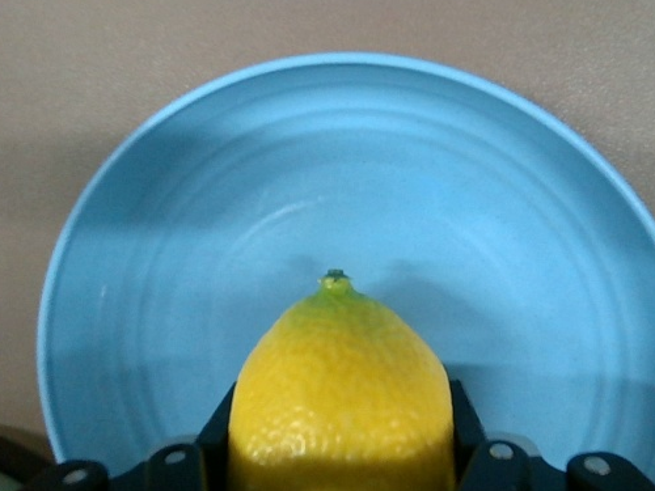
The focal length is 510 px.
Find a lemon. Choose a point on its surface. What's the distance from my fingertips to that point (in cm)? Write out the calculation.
Where the fingertips would meet: pixel (349, 400), depth ≈ 16.4 cm
Lemon: pixel (341, 417), depth ≈ 10.8 cm
Forward = object depth - fingertip depth = 10.8 - 16.4 = -5.6 cm
Right of the fingertips ≈ 0.2 cm
Down from the fingertips ≈ -1.7 cm
Distance = √(forward² + right² + down²) = √((-5.6)² + 0.2² + (-1.7)²) = 5.9 cm
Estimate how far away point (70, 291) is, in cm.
15.7
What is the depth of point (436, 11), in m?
0.154
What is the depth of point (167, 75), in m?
0.169
